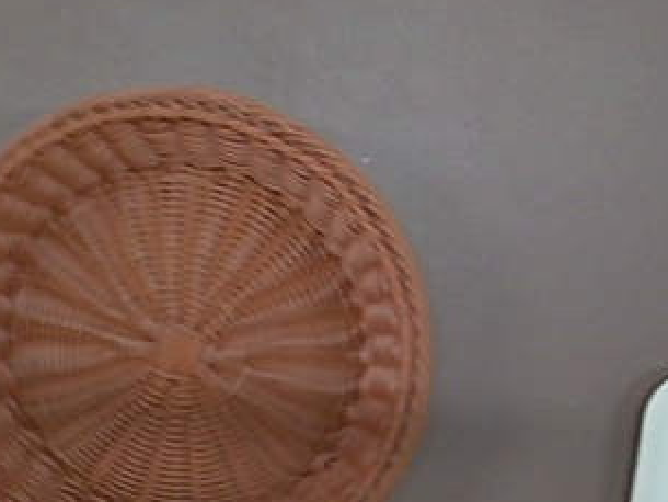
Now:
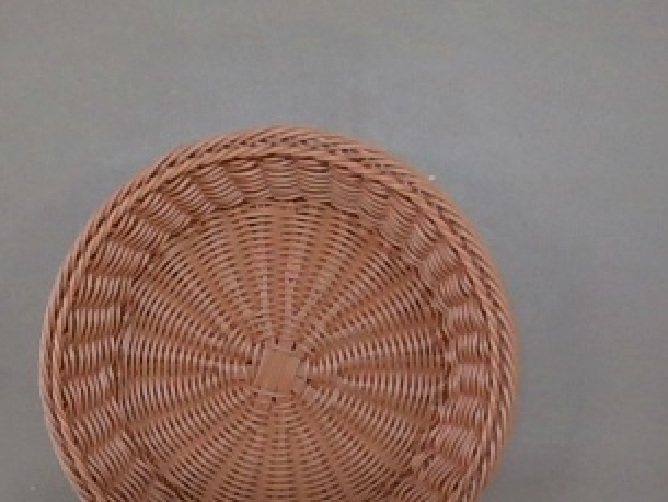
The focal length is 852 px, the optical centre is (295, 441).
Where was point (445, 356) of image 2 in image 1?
[359, 354]
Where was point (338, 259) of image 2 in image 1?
[254, 239]
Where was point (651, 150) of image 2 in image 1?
[601, 157]
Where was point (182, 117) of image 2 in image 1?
[101, 63]
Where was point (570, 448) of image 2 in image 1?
[482, 463]
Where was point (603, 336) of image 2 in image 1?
[529, 350]
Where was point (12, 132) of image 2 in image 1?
out of view
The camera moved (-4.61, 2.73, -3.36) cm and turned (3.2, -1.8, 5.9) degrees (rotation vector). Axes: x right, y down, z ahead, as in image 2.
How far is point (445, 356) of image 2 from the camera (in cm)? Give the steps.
Match in image 1: (359, 354)
Lens distortion: small
Without the rotation = (359, 354) rotated by (-3.2, 1.8, -5.9) degrees = (379, 394)
Shift in x = 379 - 445 = -66 px
Pixels from centre = 379 - 295 = 84 px
Depth = (focal length * move right - pixels from centre * move ahead) / shift = (852 * (-4.61) - 84 * (-3.36)) / (-66) = (-3927.72 - (-282.24)) / (-66) = -3645.48 / (-66) = 55.2 cm
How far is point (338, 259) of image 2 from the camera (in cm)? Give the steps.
Match in image 1: (254, 239)
Lens distortion: small
Without the rotation = (254, 239) rotated by (-3.2, 1.8, -5.9) degrees = (263, 293)
Shift in x = 263 - 338 = -75 px
Pixels from centre = 263 - 295 = -32 px
Depth = (focal length * move right - pixels from centre * move ahead) / shift = (852 * (-4.61) - (-32) * (-3.36)) / (-75) = (-3927.72 - 107.52) / (-75) = -4035.24 / (-75) = 53.8 cm
